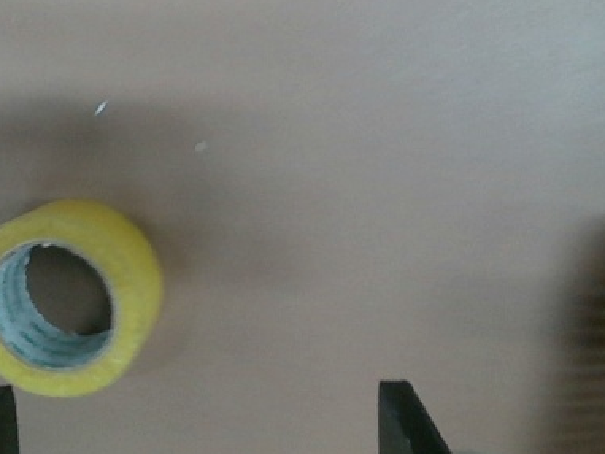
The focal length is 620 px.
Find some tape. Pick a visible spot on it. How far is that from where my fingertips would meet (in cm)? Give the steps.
Where the fingertips would meet: pixel (198, 394), depth ≈ 16.4 cm
Tape: pixel (46, 359), depth ≈ 34.5 cm
Forward = object depth - fingertip depth = 34.5 - 16.4 = 18.1 cm
Right of the fingertips ≈ -9.7 cm
Down from the fingertips ≈ 4.7 cm
Distance = sqrt(forward^2 + right^2 + down^2) = sqrt(18.1^2 + (-9.7)^2 + 4.7^2) = 21.1 cm
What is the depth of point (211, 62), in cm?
35.5
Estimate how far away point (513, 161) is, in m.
0.347
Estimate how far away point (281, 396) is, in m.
0.379
